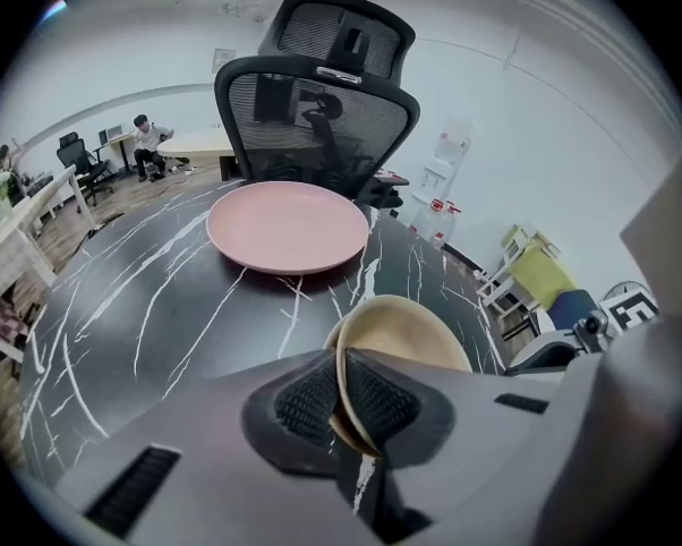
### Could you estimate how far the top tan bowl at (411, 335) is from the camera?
143mm

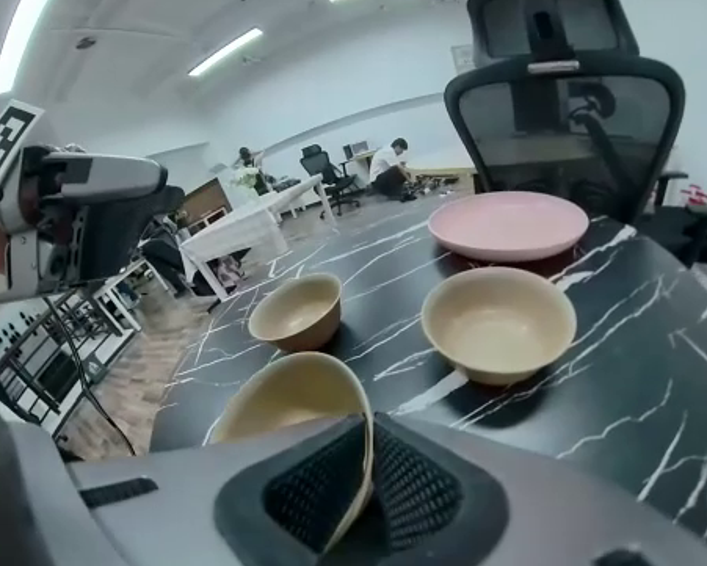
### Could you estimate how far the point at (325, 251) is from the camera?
515mm

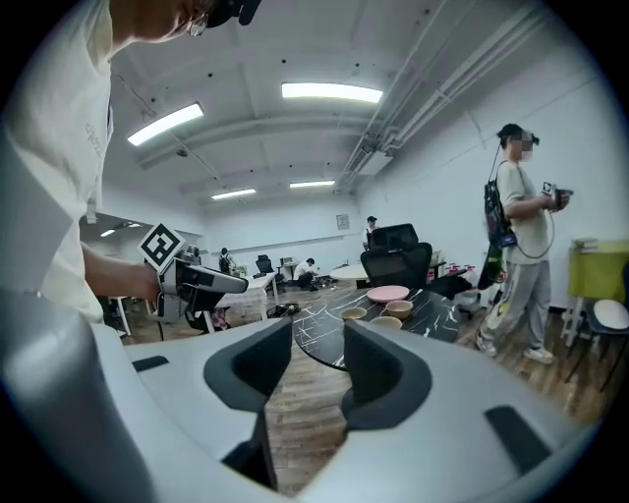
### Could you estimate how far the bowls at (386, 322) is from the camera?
495mm

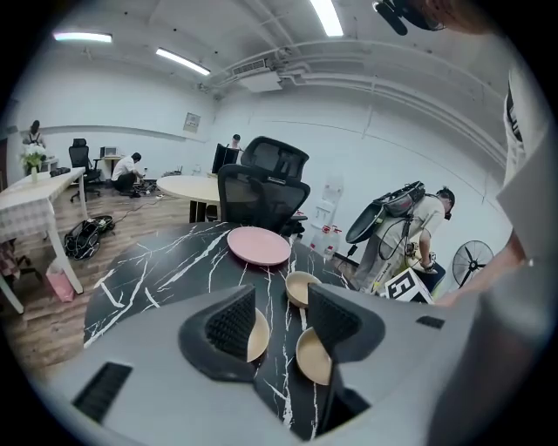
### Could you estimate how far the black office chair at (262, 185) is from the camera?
621mm

